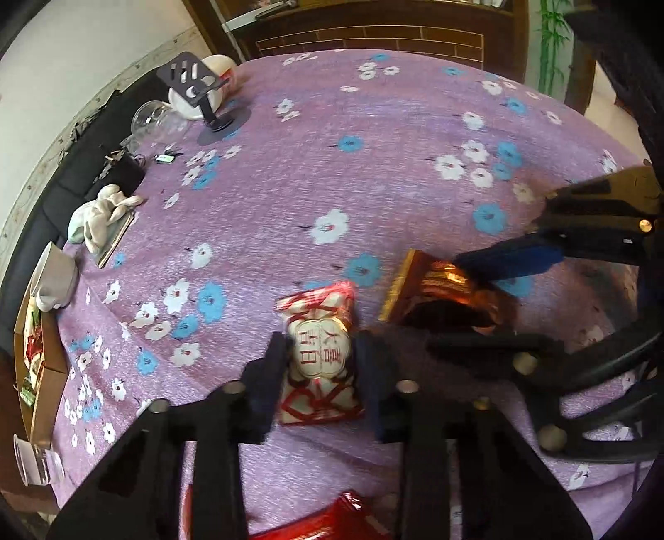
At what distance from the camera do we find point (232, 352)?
0.448 ft

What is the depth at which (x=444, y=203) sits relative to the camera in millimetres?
146

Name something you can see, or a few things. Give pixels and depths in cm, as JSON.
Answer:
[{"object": "red-and-white snack packet", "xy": [318, 357], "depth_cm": 10.5}, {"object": "tabletop", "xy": [415, 137], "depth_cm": 17.9}]

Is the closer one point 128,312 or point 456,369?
point 456,369

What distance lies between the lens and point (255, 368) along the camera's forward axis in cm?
8.9

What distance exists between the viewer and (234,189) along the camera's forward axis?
20.3 centimetres

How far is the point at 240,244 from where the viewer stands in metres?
0.172

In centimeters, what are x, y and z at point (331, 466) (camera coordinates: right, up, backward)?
(0.6, -9.3, -9.7)

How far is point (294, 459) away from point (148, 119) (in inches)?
17.26

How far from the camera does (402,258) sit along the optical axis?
13.7 cm

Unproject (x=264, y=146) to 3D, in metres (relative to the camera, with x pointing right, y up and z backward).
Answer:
(-0.052, 0.122, -0.222)

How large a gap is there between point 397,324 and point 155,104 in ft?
1.430

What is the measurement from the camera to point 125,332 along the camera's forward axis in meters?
0.162

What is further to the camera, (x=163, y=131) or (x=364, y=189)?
(x=163, y=131)

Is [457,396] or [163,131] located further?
[163,131]

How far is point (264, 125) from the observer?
243mm

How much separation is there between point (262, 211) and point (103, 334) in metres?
0.192

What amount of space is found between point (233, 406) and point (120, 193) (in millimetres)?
326
